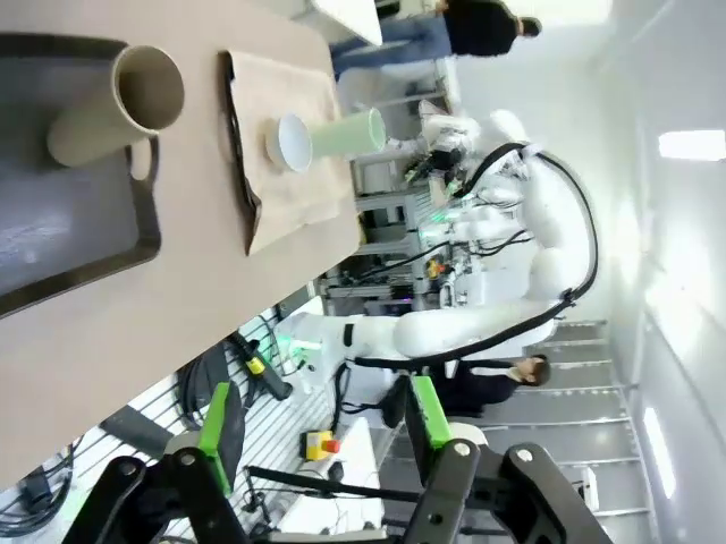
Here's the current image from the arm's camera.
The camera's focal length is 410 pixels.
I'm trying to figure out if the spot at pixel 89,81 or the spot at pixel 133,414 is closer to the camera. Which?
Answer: The spot at pixel 89,81 and the spot at pixel 133,414 differ in depth, and the closer of them is the spot at pixel 89,81.
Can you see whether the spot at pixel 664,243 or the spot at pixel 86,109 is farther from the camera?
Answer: When the spot at pixel 664,243 and the spot at pixel 86,109 are compared by camera distance, the farther is the spot at pixel 664,243.
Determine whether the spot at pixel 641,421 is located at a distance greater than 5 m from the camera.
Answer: no
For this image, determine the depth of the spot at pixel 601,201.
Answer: The camera's distance to the spot at pixel 601,201 comes out to 4.335 m.
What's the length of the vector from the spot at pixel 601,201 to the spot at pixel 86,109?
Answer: The Euclidean distance from the spot at pixel 601,201 to the spot at pixel 86,109 measures 5.254 m.
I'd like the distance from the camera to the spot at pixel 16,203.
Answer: The distance between the lens and the spot at pixel 16,203 is 0.315 m.
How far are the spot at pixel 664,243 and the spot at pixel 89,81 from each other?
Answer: Going straight from the spot at pixel 664,243 to the spot at pixel 89,81 covers 3.907 m.
